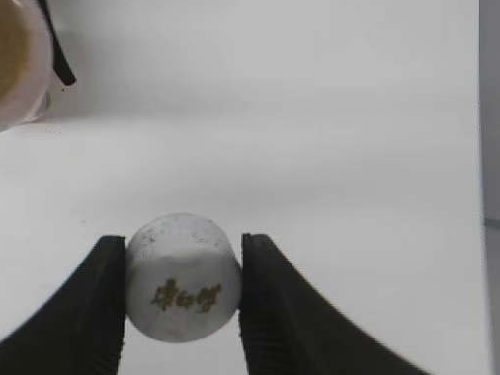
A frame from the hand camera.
### Measure the width of the white cap from the image. Give it in cm. Reply in plain English.
Side to side, the width of the white cap is about 2.6cm.

### Give me the depth of the white cap. Give it in cm. Reply in plain English.
The camera is separated from the white cap by 10.7cm.

